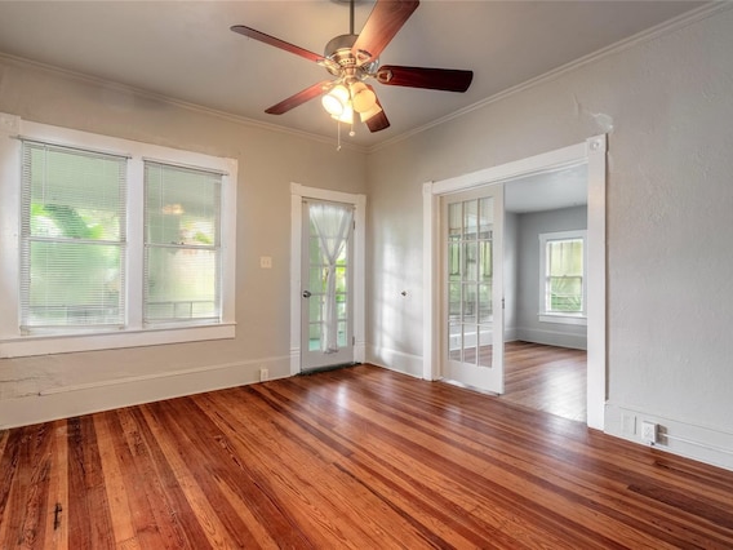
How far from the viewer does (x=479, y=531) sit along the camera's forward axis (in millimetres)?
1721

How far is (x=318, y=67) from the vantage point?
3037mm

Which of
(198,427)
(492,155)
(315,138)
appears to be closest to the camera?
(198,427)

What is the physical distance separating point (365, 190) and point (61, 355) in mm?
3608

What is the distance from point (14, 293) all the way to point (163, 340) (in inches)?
44.2

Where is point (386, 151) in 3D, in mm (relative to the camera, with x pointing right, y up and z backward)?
(254, 1558, -4766)

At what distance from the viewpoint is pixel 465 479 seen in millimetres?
2153

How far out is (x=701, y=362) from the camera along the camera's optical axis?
236cm

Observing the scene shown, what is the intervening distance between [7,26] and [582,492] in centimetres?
462

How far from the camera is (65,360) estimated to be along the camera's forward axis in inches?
124

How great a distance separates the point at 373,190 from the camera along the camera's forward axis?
494cm

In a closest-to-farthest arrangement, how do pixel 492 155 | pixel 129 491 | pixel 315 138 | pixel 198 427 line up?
pixel 129 491
pixel 198 427
pixel 492 155
pixel 315 138

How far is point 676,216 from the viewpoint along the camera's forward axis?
8.06 feet

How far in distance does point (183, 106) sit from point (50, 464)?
10.2ft

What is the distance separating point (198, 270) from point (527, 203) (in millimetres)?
5340

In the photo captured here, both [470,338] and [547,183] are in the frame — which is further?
[547,183]

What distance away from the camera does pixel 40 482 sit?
7.04 feet

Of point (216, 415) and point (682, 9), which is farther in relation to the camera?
point (216, 415)

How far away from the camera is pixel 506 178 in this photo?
3.47m

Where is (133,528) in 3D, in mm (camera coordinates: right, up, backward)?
(-1077, -1172, -1762)

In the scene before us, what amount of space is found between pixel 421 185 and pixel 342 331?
204 centimetres

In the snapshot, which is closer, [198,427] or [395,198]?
[198,427]

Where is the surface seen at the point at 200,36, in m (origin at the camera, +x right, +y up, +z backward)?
(-1.17, 1.68, -2.68)
